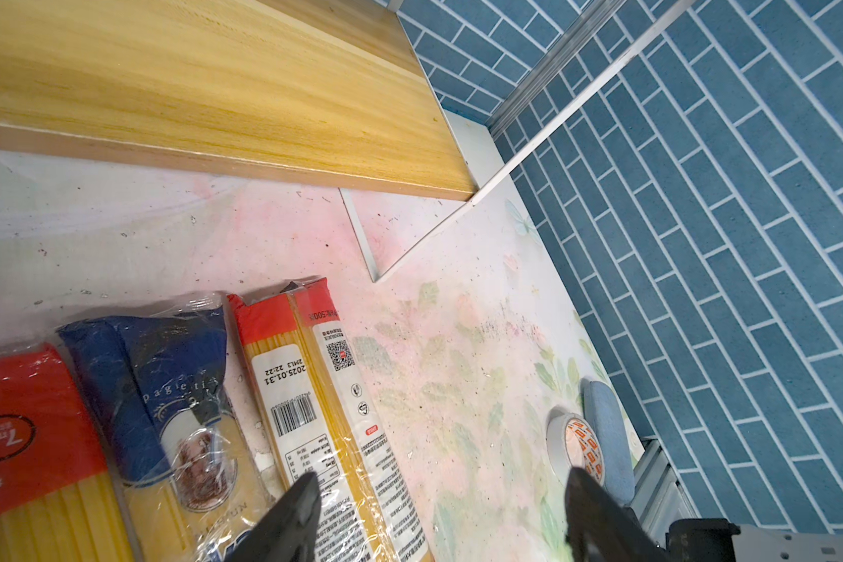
> Which way to the yellow pasta package at (317, 409) from the tool tip, left or right?
To reach the yellow pasta package at (317, 409), the hand has to go left.
> Would the gripper have to move left or right to meet the blue-ended package at (149, 363)?
To bring the tool in line with the blue-ended package at (149, 363), nudge it left.
> Measured only along the gripper's pointing direction, how far away from the fingertips is the yellow pasta package at (317, 409) (cm)?
In the pointing direction, the distance still to close between the jaws and the yellow pasta package at (317, 409) is 12.5 cm.
